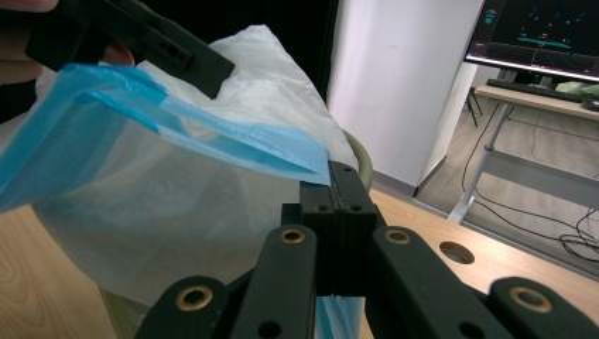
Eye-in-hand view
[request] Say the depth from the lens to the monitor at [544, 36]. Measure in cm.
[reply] Roughly 141.3 cm from the viewpoint.
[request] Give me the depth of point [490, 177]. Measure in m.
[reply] Its depth is about 2.338 m.
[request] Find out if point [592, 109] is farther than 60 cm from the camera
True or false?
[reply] True
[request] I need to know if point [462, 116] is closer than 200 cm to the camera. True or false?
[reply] False
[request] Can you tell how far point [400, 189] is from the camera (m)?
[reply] Depth: 1.900 m.
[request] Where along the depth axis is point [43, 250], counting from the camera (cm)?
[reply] About 35.7 cm from the camera.
